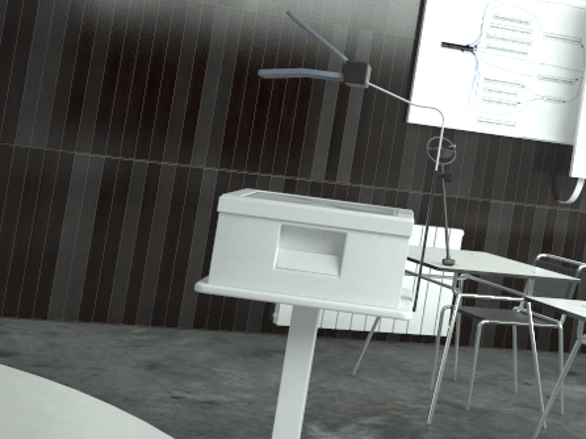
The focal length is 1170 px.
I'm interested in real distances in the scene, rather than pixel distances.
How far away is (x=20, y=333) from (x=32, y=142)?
3.19 ft

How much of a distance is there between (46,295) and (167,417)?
6.06 feet

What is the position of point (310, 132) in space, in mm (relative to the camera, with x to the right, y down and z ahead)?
(100, -489, 6504)

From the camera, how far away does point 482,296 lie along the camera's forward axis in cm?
507

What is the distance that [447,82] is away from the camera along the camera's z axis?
6687 mm

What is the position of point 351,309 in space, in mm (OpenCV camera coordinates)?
(165, 249, 3287)

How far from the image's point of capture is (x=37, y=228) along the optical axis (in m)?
6.11

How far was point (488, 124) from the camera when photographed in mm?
6799

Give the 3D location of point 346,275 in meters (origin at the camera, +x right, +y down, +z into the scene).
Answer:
(0.15, 0.16, 3.31)

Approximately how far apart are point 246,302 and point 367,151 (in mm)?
1084

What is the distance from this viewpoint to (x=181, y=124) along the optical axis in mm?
6271

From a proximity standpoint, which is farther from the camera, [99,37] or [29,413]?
[99,37]

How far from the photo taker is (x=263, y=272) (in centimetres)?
334

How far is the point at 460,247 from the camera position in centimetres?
688

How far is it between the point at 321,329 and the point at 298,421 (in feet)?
10.2

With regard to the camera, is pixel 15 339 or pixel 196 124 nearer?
pixel 15 339

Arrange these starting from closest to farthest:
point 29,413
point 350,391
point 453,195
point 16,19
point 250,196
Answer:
point 29,413 → point 250,196 → point 350,391 → point 16,19 → point 453,195

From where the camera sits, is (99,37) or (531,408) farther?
(99,37)

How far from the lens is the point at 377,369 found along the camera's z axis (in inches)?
235

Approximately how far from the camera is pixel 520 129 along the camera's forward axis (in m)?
6.87

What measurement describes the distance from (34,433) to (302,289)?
1.96 metres

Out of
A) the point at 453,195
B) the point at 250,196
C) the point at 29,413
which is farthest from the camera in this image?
the point at 453,195

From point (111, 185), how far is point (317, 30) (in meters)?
1.42
